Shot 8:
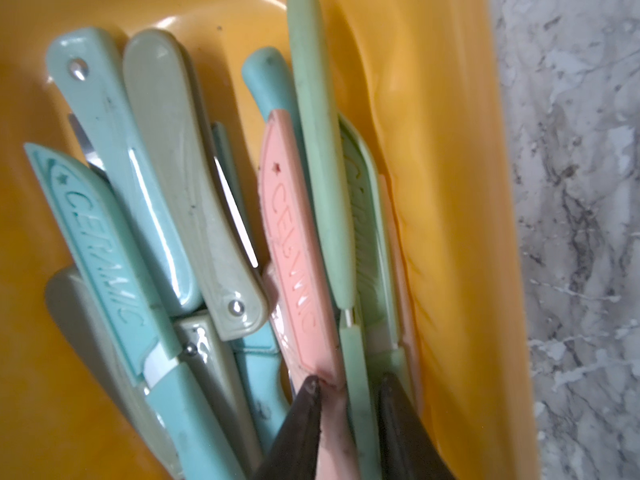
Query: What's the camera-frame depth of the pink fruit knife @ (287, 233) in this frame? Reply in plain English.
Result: The pink fruit knife @ (287, 233) has a depth from the camera of 0.088 m.
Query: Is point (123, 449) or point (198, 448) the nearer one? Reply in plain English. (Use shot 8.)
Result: Between point (198, 448) and point (123, 449), the nearer to the camera turns out to be point (198, 448).
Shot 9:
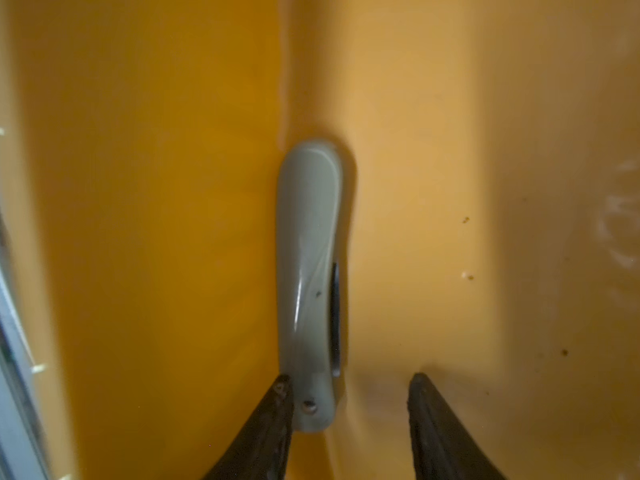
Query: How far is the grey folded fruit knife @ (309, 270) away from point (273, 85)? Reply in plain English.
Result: The actual distance between the grey folded fruit knife @ (309, 270) and point (273, 85) is close to 0.057 m.
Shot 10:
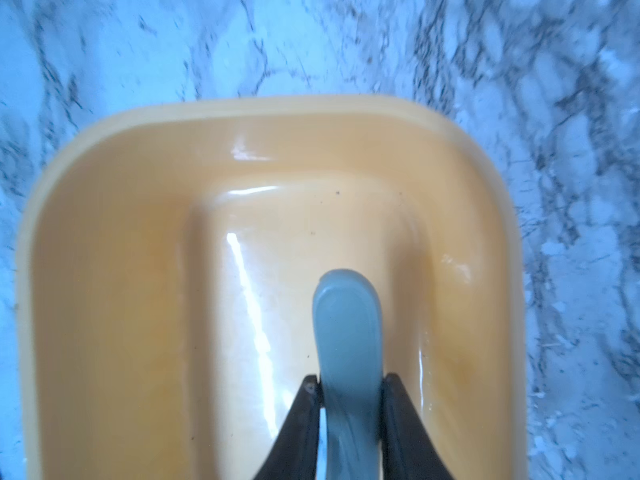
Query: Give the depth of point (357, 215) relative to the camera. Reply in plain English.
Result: In camera coordinates, point (357, 215) has a depth of 0.149 m.
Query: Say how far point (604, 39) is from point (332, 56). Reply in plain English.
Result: Point (604, 39) and point (332, 56) are 0.149 m apart.
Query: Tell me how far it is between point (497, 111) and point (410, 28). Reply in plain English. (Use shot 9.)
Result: Straight-line distance, point (497, 111) to point (410, 28): 0.035 m.
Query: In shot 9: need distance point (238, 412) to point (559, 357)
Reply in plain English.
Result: Going straight from point (238, 412) to point (559, 357) covers 0.108 m.
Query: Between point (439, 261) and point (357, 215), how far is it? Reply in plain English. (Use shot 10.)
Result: Between point (357, 215) and point (439, 261), the distance is 0.052 m.
